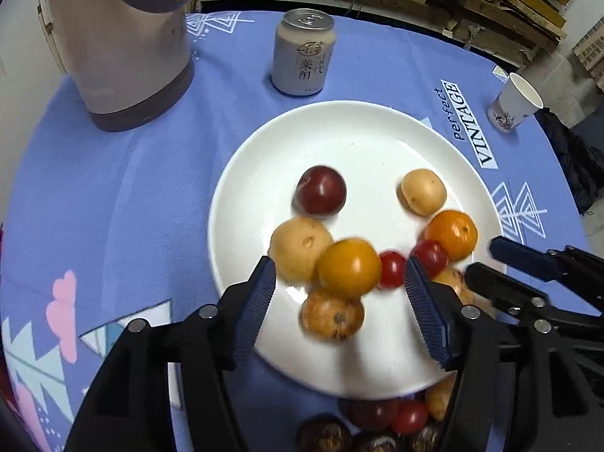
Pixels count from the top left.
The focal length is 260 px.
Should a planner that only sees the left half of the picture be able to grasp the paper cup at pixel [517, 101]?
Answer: no
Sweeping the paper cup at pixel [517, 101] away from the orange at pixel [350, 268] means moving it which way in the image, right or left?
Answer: right
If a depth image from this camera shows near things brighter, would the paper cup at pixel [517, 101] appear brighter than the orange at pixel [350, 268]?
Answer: no
